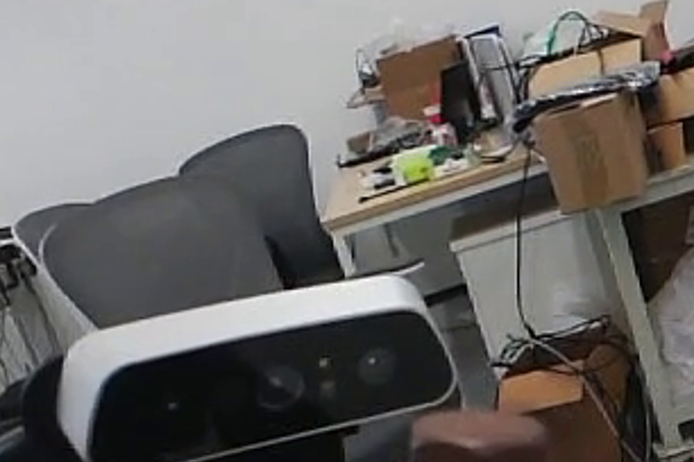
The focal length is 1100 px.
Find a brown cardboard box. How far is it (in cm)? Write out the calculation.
Pixel: (590, 141)
Endpoints: (580, 102), (611, 202)
Span in pixels = √((611 − 580)² + (202 − 102)²) = 105 px
Physical span ≈ 19.7 cm
Distance = focal length × physical span ÷ span in pixels = 1100 × 19.7 ÷ 105 = 206.4 cm
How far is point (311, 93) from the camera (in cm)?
362.6
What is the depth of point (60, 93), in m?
3.595
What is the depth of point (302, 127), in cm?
365.3
